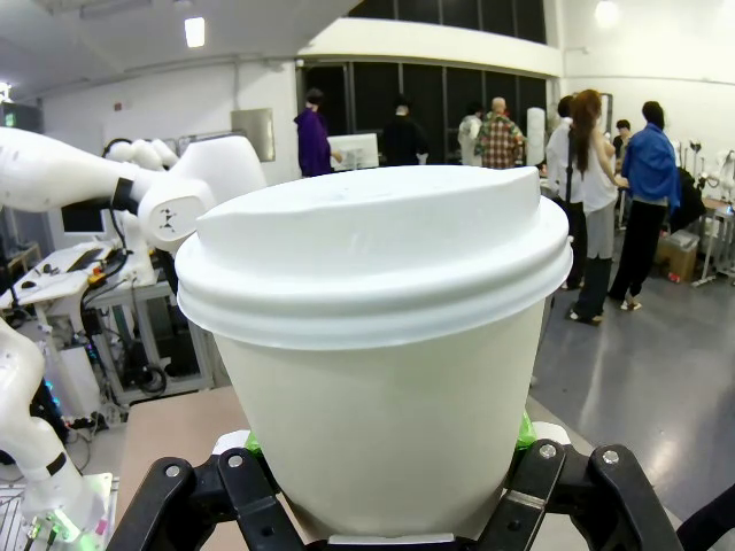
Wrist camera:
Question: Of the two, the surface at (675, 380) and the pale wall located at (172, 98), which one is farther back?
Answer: pale wall located at (172, 98)

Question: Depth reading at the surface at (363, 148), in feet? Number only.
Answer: 16

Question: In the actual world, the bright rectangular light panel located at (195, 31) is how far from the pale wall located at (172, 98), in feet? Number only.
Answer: 7

